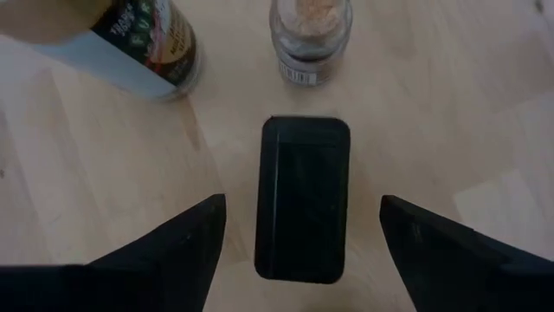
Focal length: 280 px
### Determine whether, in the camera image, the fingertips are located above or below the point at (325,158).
below

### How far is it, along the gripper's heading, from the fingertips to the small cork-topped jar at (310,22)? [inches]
1.6

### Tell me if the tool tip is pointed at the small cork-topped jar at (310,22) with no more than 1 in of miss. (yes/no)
no

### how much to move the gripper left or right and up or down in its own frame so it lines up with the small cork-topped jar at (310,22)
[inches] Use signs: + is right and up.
(0.2, 2.7)

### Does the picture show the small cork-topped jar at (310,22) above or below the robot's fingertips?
above

